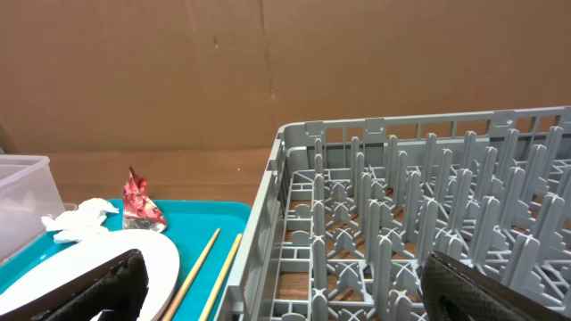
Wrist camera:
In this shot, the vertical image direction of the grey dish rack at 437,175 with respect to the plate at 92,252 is up.
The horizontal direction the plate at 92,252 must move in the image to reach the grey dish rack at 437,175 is right.
